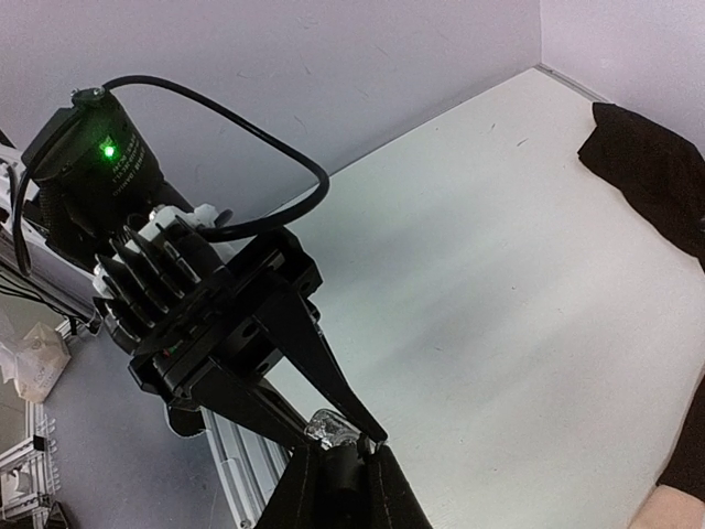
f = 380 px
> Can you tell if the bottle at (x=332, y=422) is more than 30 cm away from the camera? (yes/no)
no
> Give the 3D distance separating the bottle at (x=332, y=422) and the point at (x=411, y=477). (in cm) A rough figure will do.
27 cm or so.
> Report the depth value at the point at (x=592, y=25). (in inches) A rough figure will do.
Estimated at 19 in.
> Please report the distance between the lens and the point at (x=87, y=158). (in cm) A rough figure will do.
Maybe 13 cm.
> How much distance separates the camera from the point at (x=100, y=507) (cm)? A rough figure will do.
I'd say 43 cm.
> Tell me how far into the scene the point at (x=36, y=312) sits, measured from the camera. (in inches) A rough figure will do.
Somewhere near 23 in.
